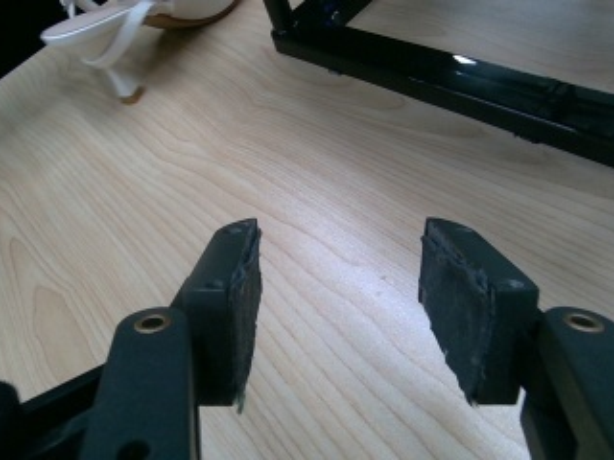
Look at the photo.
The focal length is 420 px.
Prompt: How far away from the viewer does the held shoe at pixel (127, 25) sit, in centimeters?
Response: 29.9cm

Prompt: Of the spot at pixel (555, 271) and the spot at pixel (352, 102), which sits deeper in the scene?
Response: The spot at pixel (352, 102)

Prompt: Judge whether the spot at pixel (106, 108) lies more than 70cm away from the camera.
Response: Nope

Prompt: How far does the spot at pixel (549, 288) lie from the point of view of this shot, in centimeters?
Response: 16.0cm

Prompt: What's the camera's distance to the spot at pixel (415, 388), in centimeters?
Response: 15.5cm

Prompt: More than 20cm between the camera and the spot at pixel (511, 311)?
Response: Nope

